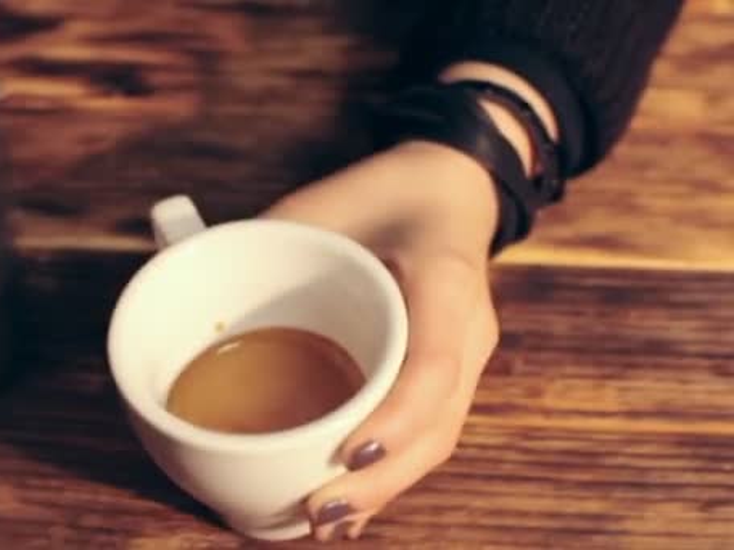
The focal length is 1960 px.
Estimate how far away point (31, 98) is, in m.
0.74
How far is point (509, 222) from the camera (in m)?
0.67
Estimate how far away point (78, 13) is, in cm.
78.3
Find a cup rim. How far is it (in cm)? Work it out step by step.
Pixel: (298, 431)
Edges: (115, 380), (404, 316)
Span in pixels = sqrt((404 - 115)**2 + (380 - 316)**2) = 296 px
Physical span ~ 8.3 cm
Depth = focal length * physical span / span in pixels = 1960 * 8.3 / 296 = 55.0 cm
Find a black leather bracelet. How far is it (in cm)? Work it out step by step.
Pixel: (467, 139)
Edges: (406, 89), (533, 214)
Span in pixels = sqrt((533 - 406)**2 + (214 - 89)**2) = 178 px
Physical span ~ 6.1 cm
Depth = focal length * physical span / span in pixels = 1960 * 6.1 / 178 = 67.2 cm
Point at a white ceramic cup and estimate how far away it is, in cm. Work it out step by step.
Pixel: (230, 306)
Edges: (247, 534), (253, 219)
Span in pixels = sqrt((253 - 247)**2 + (534 - 219)**2) = 315 px
Physical span ~ 9.4 cm
Depth = focal length * physical span / span in pixels = 1960 * 9.4 / 315 = 58.5 cm
